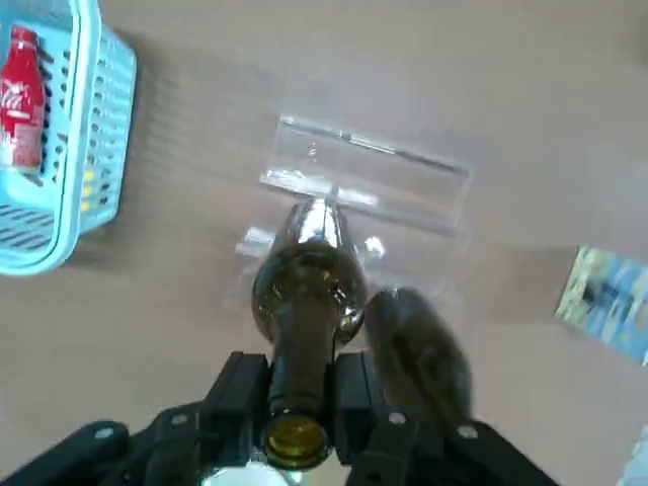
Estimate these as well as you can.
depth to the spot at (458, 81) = 55.7 centimeters
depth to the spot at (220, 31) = 53.5 centimeters
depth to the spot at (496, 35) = 54.5 centimeters
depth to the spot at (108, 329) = 62.8 centimeters
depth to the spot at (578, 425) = 69.1 centimeters
